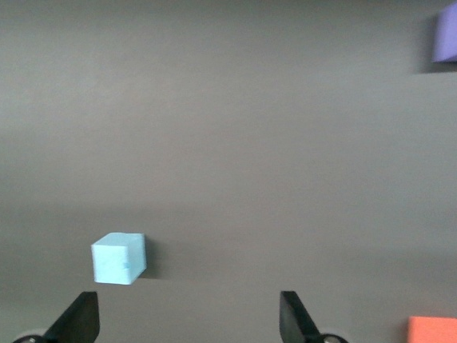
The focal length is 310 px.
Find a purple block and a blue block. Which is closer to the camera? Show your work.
Purple block: pixel (445, 47), depth ≈ 36.7 cm
Blue block: pixel (118, 252), depth ≈ 45.1 cm
Depths: 36.7 < 45.1
Closer: purple block
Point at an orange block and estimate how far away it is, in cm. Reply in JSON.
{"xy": [433, 335], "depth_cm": 41.3}
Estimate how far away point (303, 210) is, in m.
0.45
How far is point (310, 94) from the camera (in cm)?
41.2
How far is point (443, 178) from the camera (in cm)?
40.5
